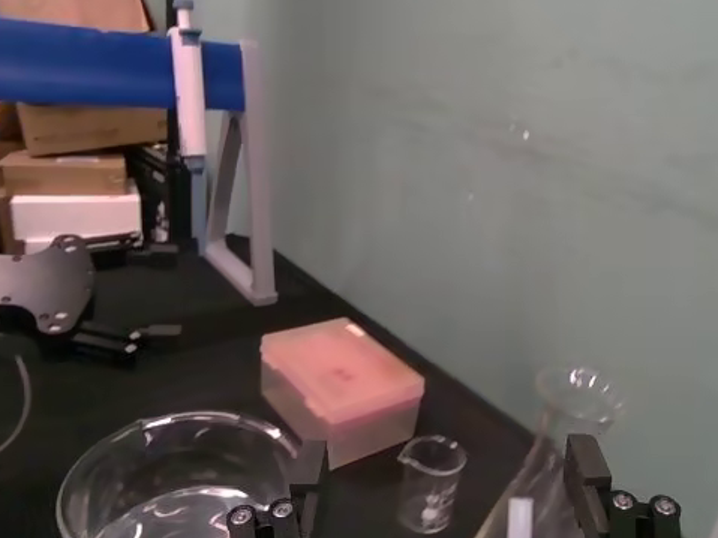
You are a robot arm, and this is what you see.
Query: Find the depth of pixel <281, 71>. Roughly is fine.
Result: Around 132 centimeters.
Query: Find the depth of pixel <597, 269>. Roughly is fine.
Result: Around 72 centimeters.
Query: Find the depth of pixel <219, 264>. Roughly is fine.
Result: Around 74 centimeters.
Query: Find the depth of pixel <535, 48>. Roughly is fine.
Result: Around 75 centimeters.
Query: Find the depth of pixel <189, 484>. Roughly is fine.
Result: Around 30 centimeters.
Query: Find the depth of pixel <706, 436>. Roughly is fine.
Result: Around 63 centimeters.
